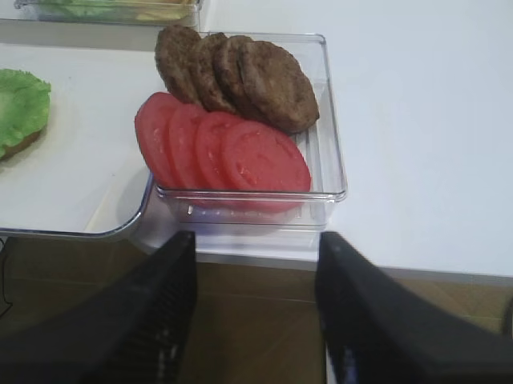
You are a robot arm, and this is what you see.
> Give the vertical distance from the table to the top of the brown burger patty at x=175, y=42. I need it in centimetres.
8.0
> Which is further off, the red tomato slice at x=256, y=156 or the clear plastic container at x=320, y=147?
clear plastic container
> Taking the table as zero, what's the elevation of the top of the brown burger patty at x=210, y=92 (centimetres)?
6.5
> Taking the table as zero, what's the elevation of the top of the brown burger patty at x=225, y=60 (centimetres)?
6.4
